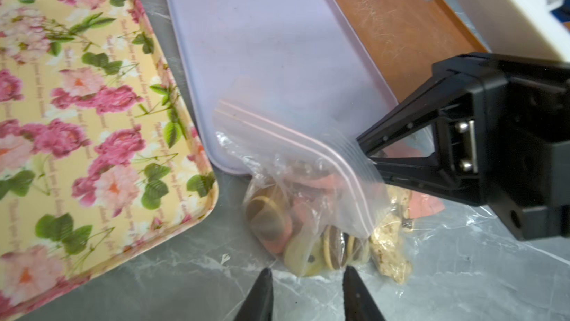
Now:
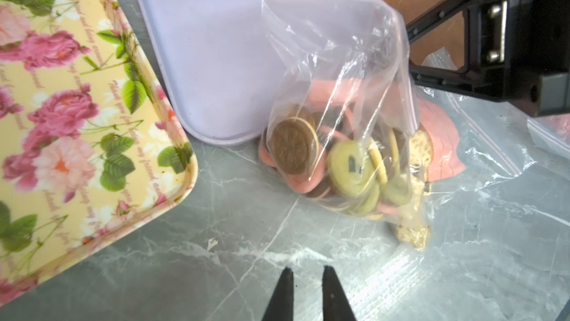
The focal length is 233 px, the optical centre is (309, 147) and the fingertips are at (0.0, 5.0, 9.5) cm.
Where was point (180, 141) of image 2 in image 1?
[206, 170]
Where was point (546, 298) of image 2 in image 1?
out of view
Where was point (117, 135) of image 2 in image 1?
[157, 164]
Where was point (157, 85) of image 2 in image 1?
[191, 126]
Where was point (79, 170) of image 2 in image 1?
[127, 191]
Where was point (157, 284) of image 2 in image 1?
[177, 291]
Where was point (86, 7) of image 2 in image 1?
[143, 68]
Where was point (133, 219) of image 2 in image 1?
[163, 233]
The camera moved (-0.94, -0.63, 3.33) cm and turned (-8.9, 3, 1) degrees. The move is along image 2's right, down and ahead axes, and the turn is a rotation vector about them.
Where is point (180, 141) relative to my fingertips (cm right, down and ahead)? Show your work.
Same point in image 1: (206, 170)
Lens distortion: small, but non-square pixels can throw off triangulation
Depth by eye: about 15.6 cm
Right of the camera = (x - centre x) * depth / focal length = (180 - 309) * 15.6 / 233 = -8.6 cm
Down from the camera = (y - centre y) * depth / focal length = (141 - 147) * 15.6 / 233 = -0.4 cm
Offset = (right, down, depth) - fingertips = (-8.6, -0.4, 15.6) - (0.0, 5.0, 9.5) = (-8.6, -5.4, 6.1) cm
If I closed now, would that point be between the fingertips? no
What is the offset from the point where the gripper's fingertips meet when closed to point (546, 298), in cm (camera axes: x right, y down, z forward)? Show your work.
Same point in image 1: out of view, so can't triangulate
Depth by eye: about 21.0 cm
Right of the camera: about 21.5 cm
Down from the camera: about 12.8 cm
Offset = (right, down, depth) - fingertips = (21.5, 12.8, 21.0) - (0.0, 5.0, 9.5) = (21.5, 7.8, 11.5) cm
If I closed now, would that point be between the fingertips? no
